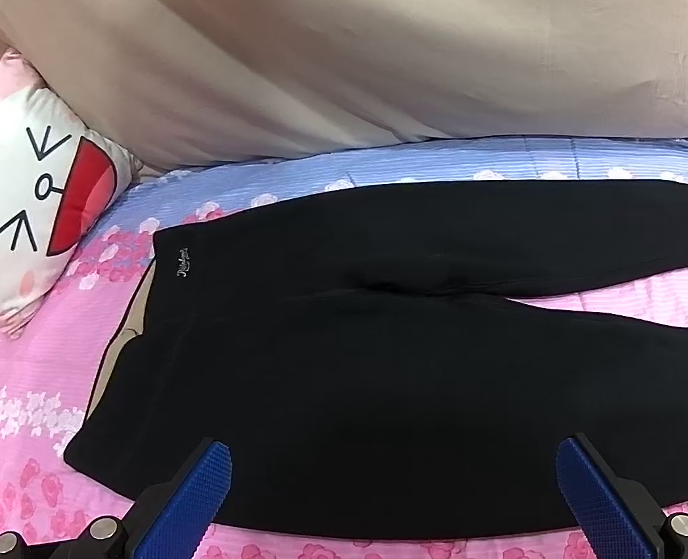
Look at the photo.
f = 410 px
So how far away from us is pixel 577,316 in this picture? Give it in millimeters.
about 339 millimeters

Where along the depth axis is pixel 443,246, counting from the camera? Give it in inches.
about 16.8 inches

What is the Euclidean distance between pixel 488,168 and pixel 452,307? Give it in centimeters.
about 25.7 centimeters

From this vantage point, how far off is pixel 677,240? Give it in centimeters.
about 38.0 centimeters

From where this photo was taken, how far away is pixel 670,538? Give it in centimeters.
about 4.9 centimeters

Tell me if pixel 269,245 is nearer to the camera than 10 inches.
no

